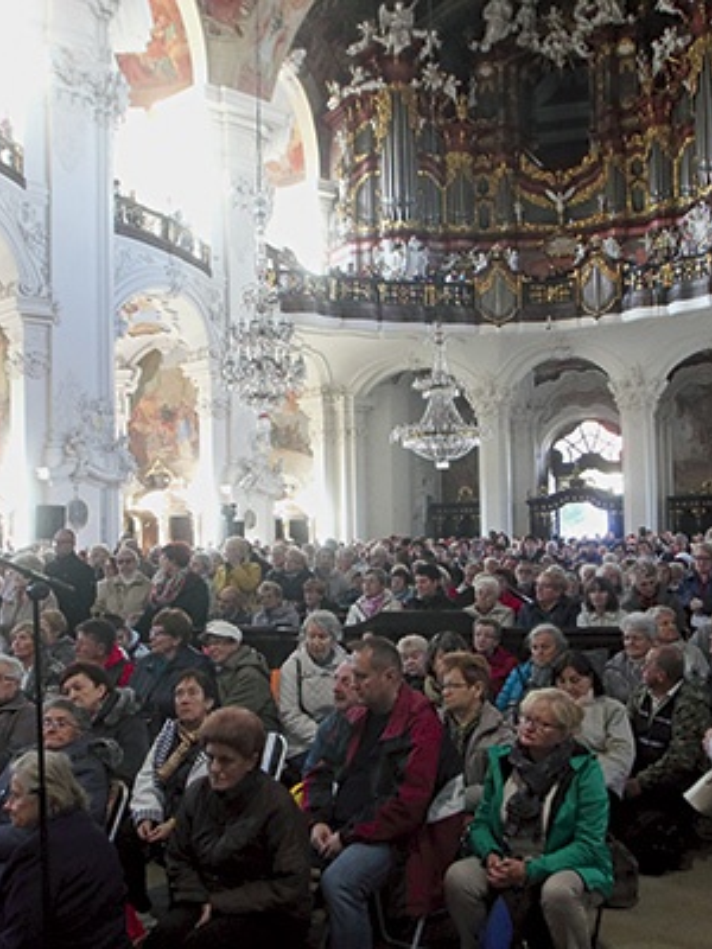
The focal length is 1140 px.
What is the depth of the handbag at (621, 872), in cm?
412.9
